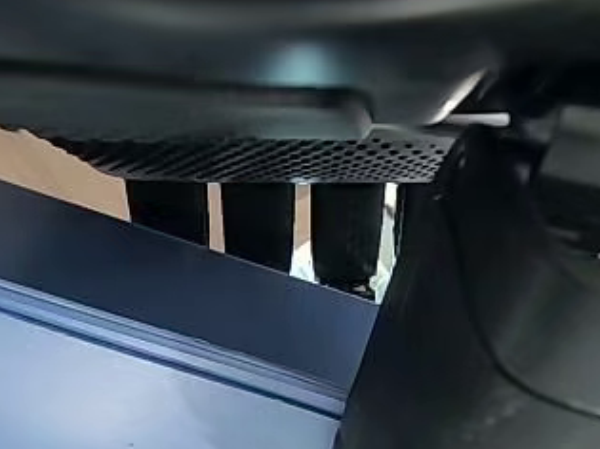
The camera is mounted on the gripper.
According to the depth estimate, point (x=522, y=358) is 6.1 cm from the camera.
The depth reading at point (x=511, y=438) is 6.6 cm.
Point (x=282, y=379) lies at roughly 10.3 cm from the camera.
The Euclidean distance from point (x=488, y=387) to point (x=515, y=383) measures 0.4 cm.
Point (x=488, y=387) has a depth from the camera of 6.6 cm.
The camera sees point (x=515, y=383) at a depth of 6.3 cm.
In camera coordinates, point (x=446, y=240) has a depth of 6.9 cm.
